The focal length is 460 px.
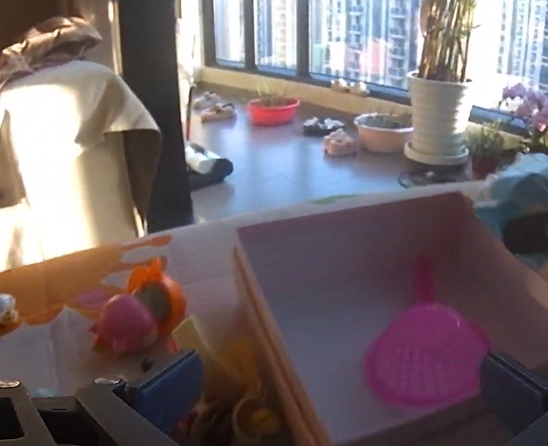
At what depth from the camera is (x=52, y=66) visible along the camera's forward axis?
35.22 inches

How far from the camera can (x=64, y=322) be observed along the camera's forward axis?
34.2cm

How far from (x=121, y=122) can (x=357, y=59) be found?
240.2cm

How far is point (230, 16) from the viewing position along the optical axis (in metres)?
3.697

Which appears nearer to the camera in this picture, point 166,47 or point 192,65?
point 166,47

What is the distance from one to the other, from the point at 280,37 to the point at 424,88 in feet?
5.775

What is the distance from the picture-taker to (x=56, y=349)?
0.315 m

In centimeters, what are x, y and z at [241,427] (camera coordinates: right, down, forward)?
(-2.0, 11.0, 23.3)

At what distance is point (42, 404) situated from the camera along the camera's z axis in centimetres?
8.7

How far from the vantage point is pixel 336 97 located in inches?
110.72

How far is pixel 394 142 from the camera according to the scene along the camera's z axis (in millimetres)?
2206

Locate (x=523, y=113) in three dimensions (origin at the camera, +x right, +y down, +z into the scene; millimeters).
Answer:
(944, -434, 1546)

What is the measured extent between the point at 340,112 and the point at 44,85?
2230 millimetres

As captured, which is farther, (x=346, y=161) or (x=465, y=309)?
(x=346, y=161)

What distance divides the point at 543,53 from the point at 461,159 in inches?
26.13

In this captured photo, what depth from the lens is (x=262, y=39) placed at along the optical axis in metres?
3.512

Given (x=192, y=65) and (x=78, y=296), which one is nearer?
(x=78, y=296)

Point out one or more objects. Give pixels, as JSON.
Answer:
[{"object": "pink strainer", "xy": [420, 359]}, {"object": "pink box", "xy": [270, 304]}]
